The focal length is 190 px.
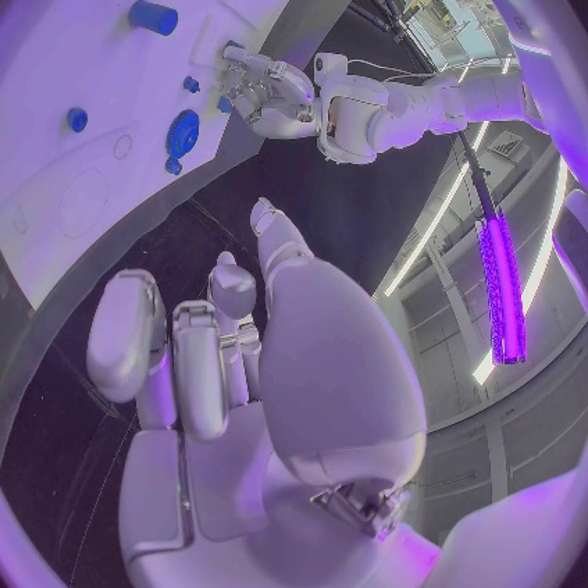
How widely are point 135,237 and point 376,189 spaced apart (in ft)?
4.029

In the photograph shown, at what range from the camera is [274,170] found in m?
0.963

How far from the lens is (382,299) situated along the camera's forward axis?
213.3 centimetres

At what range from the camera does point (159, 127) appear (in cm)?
14.9

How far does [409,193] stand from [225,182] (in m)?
1.171

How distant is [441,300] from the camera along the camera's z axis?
2.244 meters

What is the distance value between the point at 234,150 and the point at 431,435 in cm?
219.2

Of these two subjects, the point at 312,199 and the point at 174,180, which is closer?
the point at 174,180

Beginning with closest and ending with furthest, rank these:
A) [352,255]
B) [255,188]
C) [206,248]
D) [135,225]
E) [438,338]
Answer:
[135,225], [206,248], [255,188], [352,255], [438,338]

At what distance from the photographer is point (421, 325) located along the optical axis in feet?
7.898

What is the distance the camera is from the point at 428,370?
221.5 cm

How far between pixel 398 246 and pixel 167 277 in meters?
1.381

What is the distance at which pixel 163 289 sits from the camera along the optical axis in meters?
0.609

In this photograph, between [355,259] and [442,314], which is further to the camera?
[442,314]

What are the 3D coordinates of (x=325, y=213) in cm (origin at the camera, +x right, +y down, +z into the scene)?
(19.8, -39.2, 109.4)

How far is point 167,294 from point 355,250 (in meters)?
1.090

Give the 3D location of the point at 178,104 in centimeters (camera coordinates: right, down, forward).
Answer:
(-13.7, -18.5, 15.4)

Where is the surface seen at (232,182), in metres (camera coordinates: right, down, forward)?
(-0.313, -0.464, 0.873)

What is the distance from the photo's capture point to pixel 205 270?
74.2 centimetres

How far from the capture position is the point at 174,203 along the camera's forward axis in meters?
0.302

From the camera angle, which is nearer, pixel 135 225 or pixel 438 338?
pixel 135 225

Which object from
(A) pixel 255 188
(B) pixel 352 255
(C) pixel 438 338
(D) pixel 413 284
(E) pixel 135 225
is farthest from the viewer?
(D) pixel 413 284

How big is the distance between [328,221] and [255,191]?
46.7 centimetres
